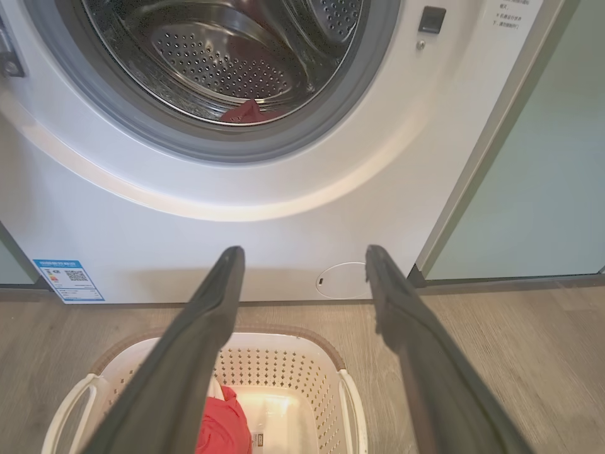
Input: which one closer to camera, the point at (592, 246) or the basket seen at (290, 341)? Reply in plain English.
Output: The basket seen at (290, 341).
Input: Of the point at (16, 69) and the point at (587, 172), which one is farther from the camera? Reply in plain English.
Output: Looks like the point at (587, 172).
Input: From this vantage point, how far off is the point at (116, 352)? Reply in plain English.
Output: Around 37.2 cm.
